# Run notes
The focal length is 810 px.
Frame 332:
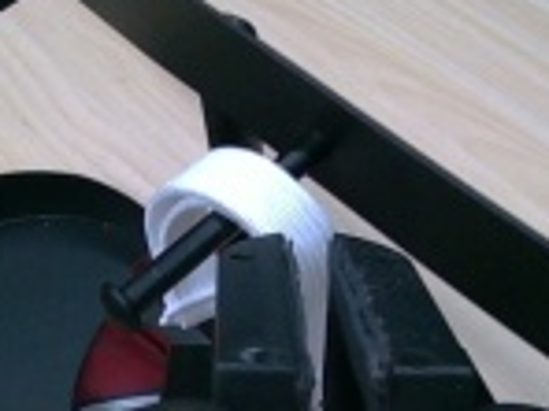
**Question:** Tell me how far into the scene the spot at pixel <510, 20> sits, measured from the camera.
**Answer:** I'd estimate 41.7 cm.

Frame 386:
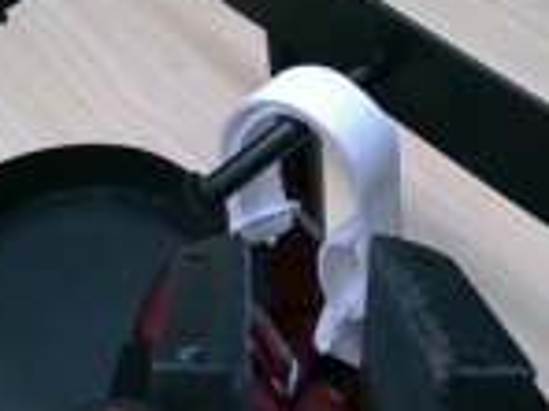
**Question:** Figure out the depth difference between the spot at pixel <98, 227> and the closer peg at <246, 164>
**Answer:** Something like 22.2 cm.

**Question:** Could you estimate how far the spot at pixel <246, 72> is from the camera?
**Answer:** Approximately 41.4 cm.

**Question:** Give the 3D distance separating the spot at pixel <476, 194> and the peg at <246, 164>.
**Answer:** Looks like 24.5 cm.

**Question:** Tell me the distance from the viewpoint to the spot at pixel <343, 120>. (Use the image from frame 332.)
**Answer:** The depth is 11.5 cm.

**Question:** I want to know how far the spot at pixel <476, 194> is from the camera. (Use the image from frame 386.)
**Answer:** Approximately 35.6 cm.

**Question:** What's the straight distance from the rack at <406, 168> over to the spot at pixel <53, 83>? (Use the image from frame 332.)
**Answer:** Best guess: 32.1 cm.

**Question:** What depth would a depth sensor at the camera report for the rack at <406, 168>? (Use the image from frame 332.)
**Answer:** The depth is 11.1 cm.

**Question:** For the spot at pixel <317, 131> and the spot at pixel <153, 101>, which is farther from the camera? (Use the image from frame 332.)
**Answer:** I'd go with the spot at pixel <153, 101>.

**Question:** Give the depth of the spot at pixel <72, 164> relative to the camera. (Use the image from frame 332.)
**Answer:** 36.7 cm, roughly.

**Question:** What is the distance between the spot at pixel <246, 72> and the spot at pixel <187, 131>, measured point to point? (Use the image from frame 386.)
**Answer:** It's about 4.9 cm.

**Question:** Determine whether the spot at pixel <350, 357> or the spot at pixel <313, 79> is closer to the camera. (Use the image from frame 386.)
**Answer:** The spot at pixel <313, 79>, it seems.

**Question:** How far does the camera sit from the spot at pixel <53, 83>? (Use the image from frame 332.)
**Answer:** About 40.1 cm.

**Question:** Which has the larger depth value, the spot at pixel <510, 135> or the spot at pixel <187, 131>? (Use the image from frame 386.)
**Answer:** I think the spot at pixel <187, 131>.

